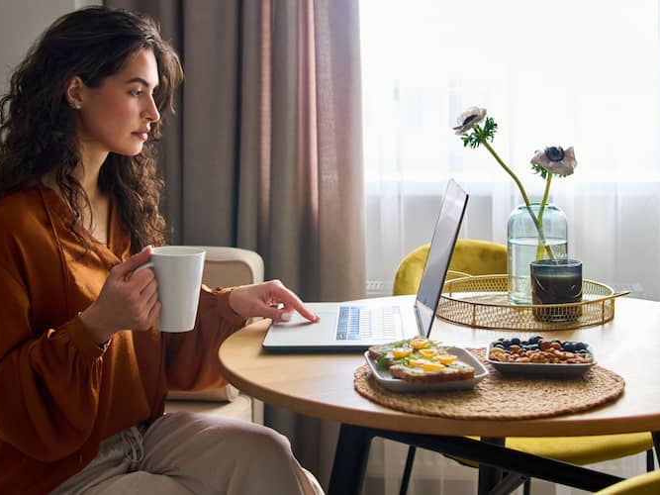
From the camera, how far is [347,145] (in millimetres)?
2744

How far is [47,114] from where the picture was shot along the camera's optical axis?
162 centimetres

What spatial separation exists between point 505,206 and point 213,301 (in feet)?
4.04

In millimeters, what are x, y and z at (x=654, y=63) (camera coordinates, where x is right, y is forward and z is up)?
(875, 2718, 495)

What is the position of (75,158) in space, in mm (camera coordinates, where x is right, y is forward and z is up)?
(-411, 1624, 143)

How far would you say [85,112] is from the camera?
165cm

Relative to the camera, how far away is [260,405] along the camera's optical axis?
254cm

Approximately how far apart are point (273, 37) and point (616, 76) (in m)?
0.94

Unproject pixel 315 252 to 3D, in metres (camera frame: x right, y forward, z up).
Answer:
(-0.04, 2.83, -0.02)

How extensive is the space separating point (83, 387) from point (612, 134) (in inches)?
71.5

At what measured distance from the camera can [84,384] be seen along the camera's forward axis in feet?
4.61

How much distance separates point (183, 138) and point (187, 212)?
207 millimetres

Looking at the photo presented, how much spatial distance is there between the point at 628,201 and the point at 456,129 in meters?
1.15

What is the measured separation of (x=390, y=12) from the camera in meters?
2.85

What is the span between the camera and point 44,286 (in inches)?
58.6

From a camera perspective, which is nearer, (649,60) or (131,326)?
(131,326)

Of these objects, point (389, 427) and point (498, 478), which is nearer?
point (389, 427)

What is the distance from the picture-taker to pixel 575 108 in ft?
9.00

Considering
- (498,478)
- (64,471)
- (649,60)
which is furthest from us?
(649,60)

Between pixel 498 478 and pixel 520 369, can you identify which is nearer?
pixel 520 369

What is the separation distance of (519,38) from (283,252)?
0.88m

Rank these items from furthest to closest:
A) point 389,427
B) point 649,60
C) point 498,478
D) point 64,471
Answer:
point 649,60 > point 498,478 > point 64,471 > point 389,427

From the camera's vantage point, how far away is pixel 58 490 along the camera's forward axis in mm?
1496
